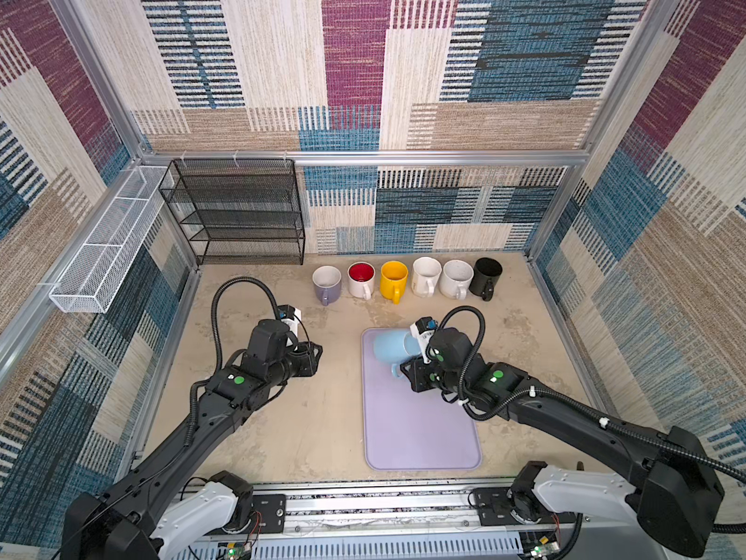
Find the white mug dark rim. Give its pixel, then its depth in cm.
(361, 274), 110.3 cm
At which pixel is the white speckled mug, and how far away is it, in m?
(457, 274), 1.111 m
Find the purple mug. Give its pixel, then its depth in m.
(327, 278), 1.097 m
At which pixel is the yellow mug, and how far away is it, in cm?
(394, 273), 109.2 cm
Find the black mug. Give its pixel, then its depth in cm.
(487, 270), 107.0 cm
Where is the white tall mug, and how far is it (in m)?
(427, 269), 1.078 m
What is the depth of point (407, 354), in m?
0.774
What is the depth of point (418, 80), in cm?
83.2
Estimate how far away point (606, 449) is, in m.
0.458
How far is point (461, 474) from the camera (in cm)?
80.3
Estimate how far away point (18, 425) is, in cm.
60.7
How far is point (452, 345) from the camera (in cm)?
60.4
